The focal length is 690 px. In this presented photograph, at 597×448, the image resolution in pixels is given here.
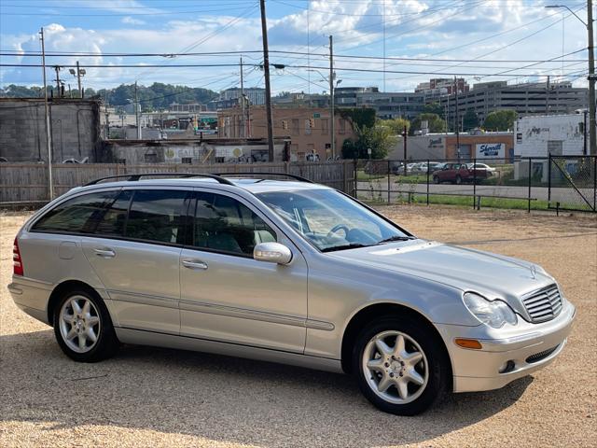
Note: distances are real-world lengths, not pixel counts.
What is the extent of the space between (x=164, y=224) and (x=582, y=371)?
3763 millimetres

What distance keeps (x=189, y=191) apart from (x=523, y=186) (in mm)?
34238

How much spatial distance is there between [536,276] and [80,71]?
56991mm

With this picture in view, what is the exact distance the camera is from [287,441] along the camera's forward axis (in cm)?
431

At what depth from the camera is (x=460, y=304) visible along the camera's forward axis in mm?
4492

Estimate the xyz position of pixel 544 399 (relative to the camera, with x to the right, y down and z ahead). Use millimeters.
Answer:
(1840, 1309, 5129)

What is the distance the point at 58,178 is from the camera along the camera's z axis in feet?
99.6

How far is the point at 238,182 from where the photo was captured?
6.05 meters

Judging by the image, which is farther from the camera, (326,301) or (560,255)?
(560,255)

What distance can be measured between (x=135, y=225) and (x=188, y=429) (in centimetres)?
216

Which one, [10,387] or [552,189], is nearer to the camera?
[10,387]

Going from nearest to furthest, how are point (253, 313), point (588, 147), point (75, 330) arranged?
point (253, 313) → point (75, 330) → point (588, 147)

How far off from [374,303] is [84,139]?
43.7 m

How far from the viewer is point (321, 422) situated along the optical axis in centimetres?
464

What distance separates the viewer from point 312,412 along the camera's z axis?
4840mm

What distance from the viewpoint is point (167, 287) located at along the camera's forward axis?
5.65 m

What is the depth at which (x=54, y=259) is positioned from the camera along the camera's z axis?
6.30 meters

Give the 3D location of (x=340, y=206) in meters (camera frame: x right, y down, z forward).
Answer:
(0.38, -0.16, 6.17)

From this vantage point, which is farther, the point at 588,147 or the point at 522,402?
the point at 588,147

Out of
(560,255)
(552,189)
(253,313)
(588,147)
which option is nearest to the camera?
(253,313)

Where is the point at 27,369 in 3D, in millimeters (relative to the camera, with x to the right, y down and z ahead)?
(-2375, 1271, 6004)

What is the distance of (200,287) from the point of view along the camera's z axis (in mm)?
5477

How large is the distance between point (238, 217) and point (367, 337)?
149cm
